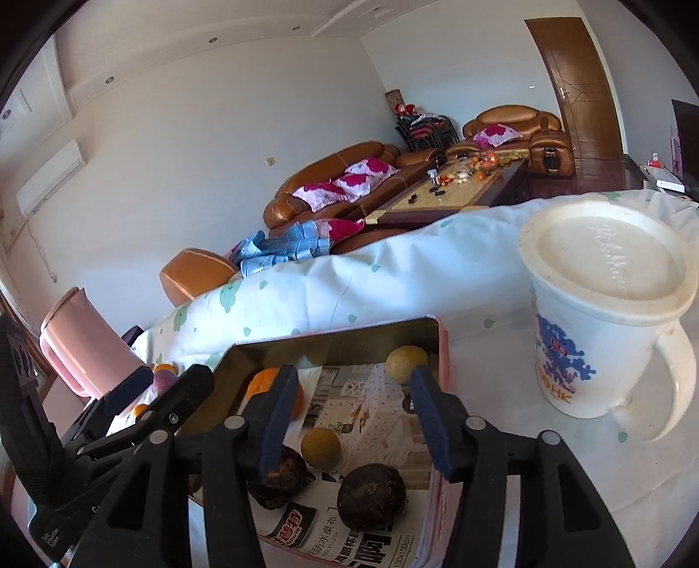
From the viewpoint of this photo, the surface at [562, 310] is 8.1 cm away.
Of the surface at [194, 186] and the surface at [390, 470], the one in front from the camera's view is the surface at [390, 470].
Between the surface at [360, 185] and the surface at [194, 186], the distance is 162.2 cm.
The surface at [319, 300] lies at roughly 25.7 cm from the camera.
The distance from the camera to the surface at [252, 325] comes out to 29.8 cm.
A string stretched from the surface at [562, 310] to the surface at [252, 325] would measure 29.5 cm.
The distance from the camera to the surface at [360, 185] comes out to 240.7 cm.
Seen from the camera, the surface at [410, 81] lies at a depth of 307.6 cm.
